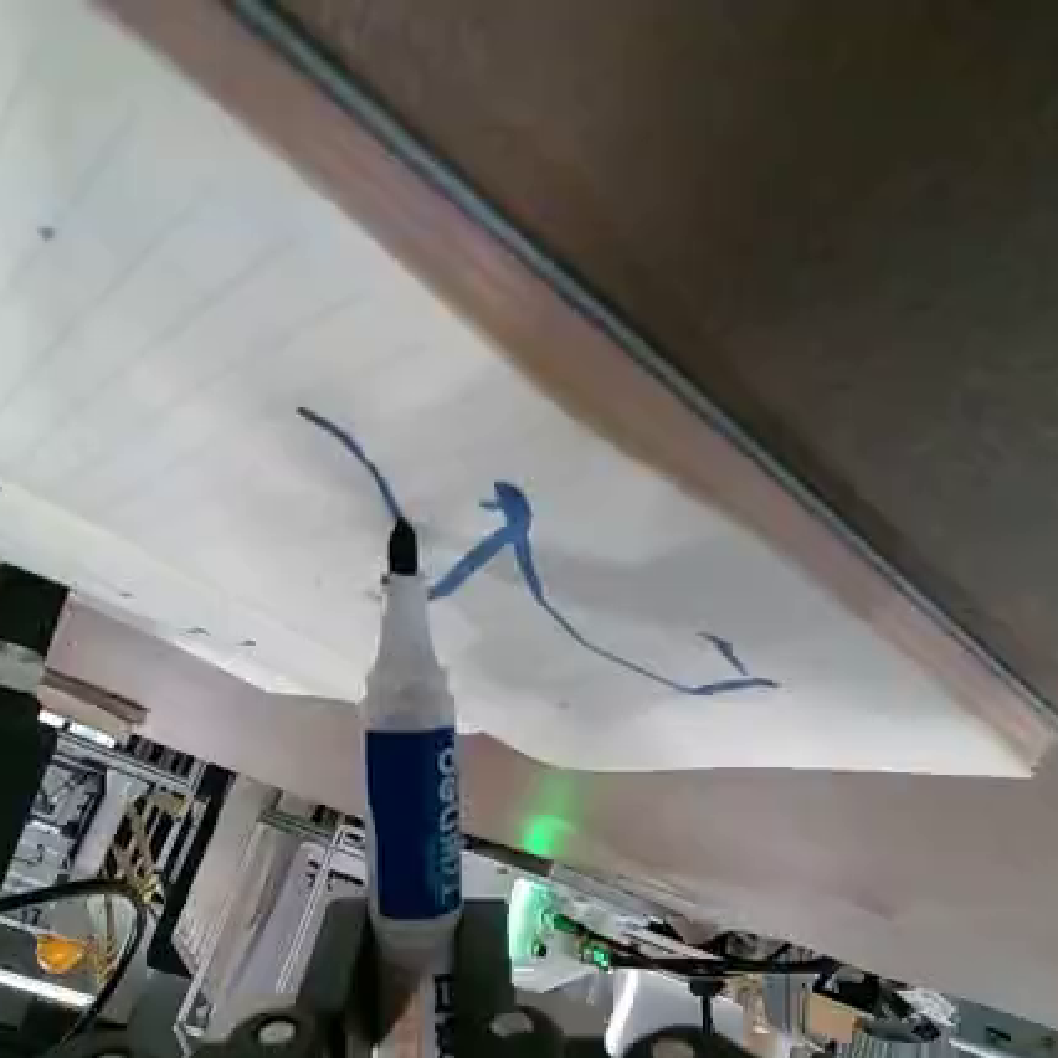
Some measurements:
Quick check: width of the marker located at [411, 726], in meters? 0.013
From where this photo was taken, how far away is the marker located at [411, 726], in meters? 0.133
